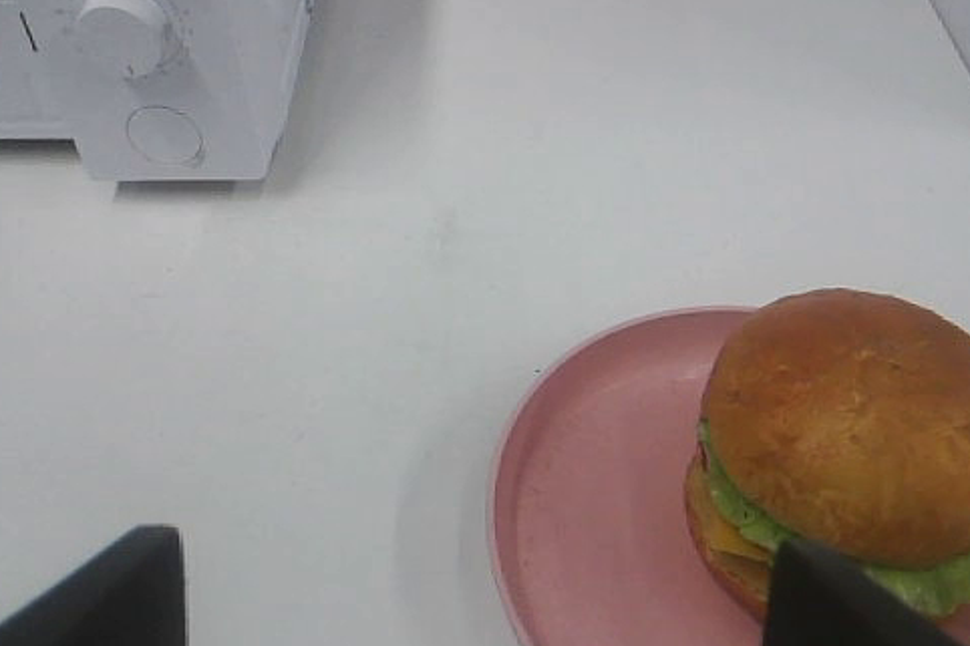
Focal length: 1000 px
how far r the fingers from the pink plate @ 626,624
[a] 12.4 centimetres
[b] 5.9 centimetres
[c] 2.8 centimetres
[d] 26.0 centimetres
d
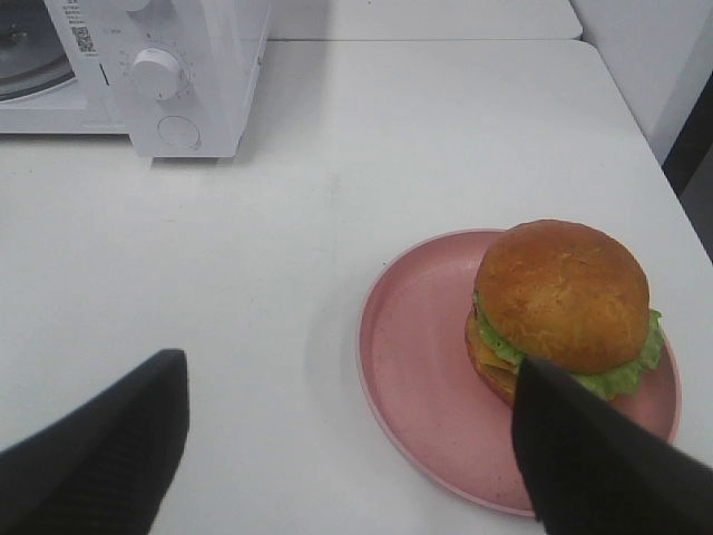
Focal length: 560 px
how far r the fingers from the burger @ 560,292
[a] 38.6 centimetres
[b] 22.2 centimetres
b
